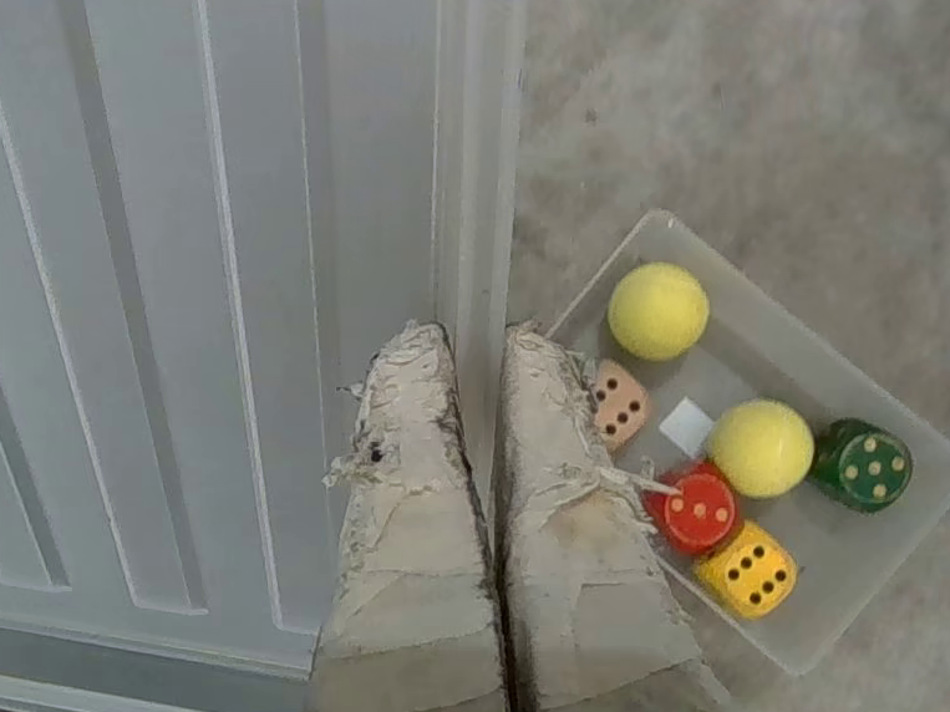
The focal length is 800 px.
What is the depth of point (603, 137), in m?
0.58
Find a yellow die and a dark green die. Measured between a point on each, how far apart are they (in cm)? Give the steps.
Yellow die: at (747, 569), depth: about 51.5 cm
Dark green die: at (862, 464), depth: about 51.2 cm
Difference across the image: about 10.0 cm
Depth difference = 51.5 - 51.2 = 0.3 cm
Distance = sqrt(difference across the image^2 + depth difference^2) = sqrt(10.0^2 + 0.3^2) = 10.0 cm
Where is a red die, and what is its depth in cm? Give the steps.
Pixel: (691, 507)
Edge pixels: (670, 474), (720, 544)
Span in the image = sqrt((720 - 670)^2 + (544 - 474)^2) = 86 px
Real span: about 5.4 cm
Distance = focal length * real span / span in the image = 800 * 5.4 / 86 = 50.2 cm
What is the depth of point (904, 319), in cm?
56.1
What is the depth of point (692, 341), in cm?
52.3
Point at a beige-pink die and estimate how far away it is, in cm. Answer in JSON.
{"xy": [619, 403], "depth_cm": 51.8}
